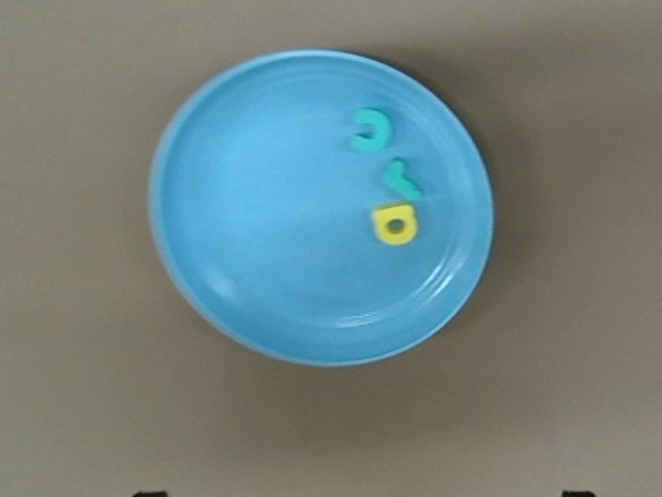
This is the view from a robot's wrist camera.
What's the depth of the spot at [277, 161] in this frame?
Depth: 398 mm.

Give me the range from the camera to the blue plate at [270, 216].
It's 414 mm away.

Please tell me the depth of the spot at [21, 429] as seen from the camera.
Somewhere near 514 mm.

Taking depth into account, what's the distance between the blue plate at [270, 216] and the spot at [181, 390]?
Somewhere around 155 mm.

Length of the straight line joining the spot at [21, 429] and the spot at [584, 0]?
Just about 482 mm.

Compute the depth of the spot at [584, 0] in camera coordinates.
Looks like 343 mm.

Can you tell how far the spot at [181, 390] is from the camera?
I'd estimate 483 mm.

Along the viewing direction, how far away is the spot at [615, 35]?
I'd estimate 348 mm.

